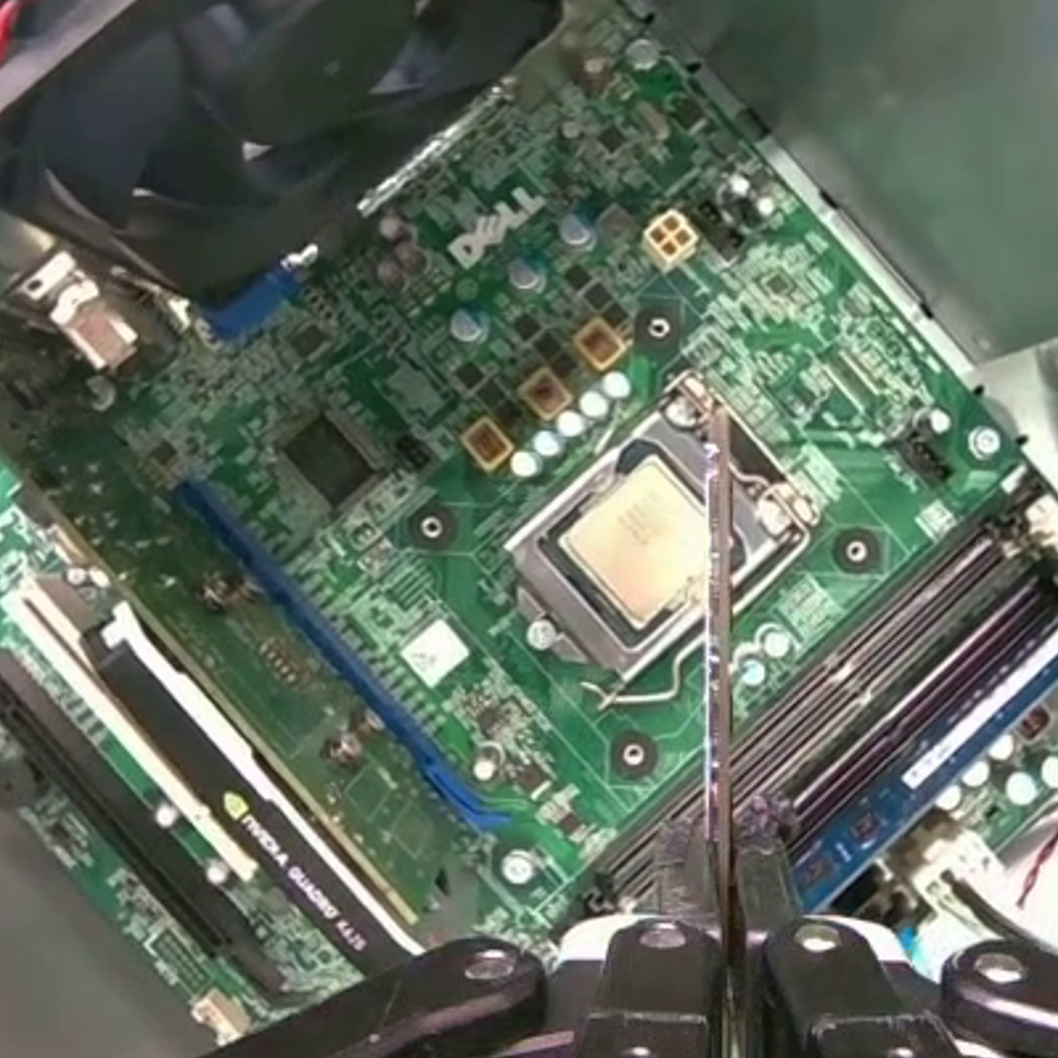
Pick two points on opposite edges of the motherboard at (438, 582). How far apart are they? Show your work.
Physical size ≈ 24.4 cm
Opposite edges: (24, 769), (938, 358)
Size in pixels = √((938 − 24)² + (769 − 358)²) = 1002 px
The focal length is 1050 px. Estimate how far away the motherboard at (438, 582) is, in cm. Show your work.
Depth = focal length × physical size ÷ size in pixels = 1050 × 24.4 ÷ 1002 = 25.6 cm
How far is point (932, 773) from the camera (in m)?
0.239
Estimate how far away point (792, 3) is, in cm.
21.9
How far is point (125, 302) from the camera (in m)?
0.242
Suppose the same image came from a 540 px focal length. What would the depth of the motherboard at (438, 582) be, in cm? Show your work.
Depth = focal length × physical size ÷ size in pixels = 540 × 24.4 ÷ 1002 = 13.1 cm
